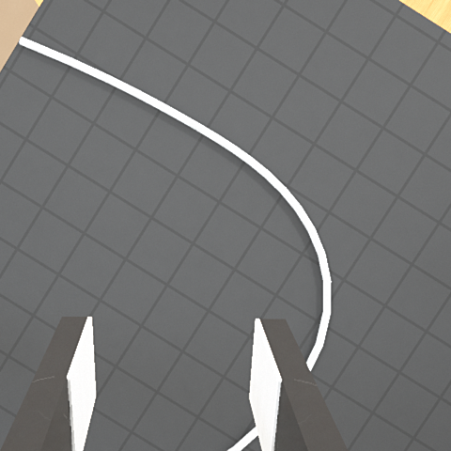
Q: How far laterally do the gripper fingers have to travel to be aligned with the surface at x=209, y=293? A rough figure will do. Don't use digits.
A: Thirty-two millimetres right.
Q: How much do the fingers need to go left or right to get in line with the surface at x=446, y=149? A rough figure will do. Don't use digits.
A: Two hundred twenty-two millimetres right.
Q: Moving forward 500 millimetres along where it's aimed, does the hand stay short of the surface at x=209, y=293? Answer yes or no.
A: No.
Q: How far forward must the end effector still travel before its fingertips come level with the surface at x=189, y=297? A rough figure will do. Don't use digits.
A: Two hundred thirty-seven millimetres.
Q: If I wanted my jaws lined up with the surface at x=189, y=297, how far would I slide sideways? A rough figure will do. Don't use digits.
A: Fifteen millimetres right.
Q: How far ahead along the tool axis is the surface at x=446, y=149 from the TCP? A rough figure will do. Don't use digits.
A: Two hundred seventy-one millimetres.
